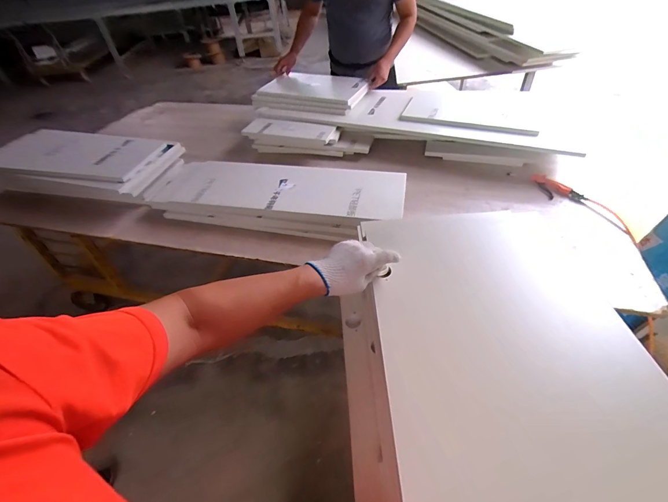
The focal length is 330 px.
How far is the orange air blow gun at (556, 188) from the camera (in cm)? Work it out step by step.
Edges: (532, 175), (588, 201)
Actual size ≈ 22.2 cm
Apparent size = sqrt((588 - 532)^2 + (201 - 175)^2) = 62 px
Distance from the camera = focal length * actual size / apparent size = 330 * 22.2 / 62 = 118.2 cm
